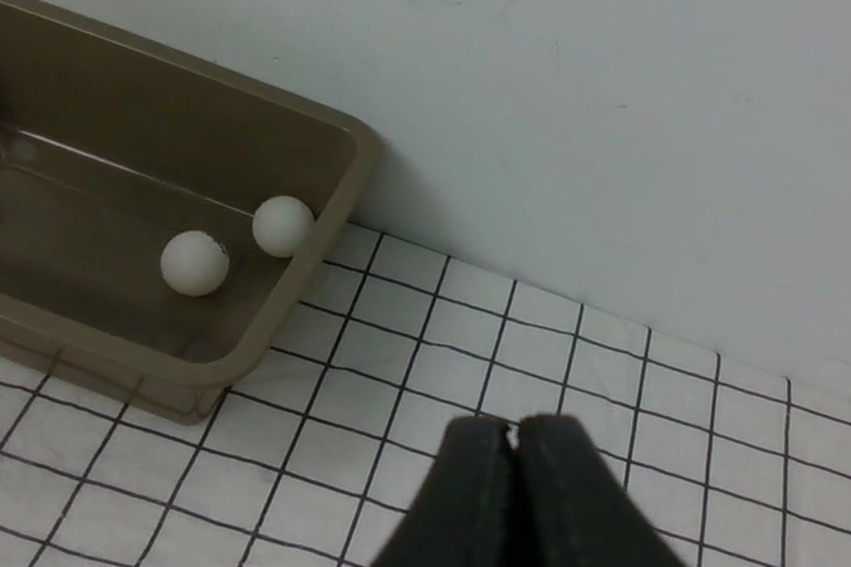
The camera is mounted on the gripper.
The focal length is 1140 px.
[request] Any idea how wide the plain ball located at 196,255 is? Don't use digits.
[reply] Four centimetres
[request] distance from camera to the plain ball located at 196,255? Don't use digits.
[reply] Sixty-nine centimetres
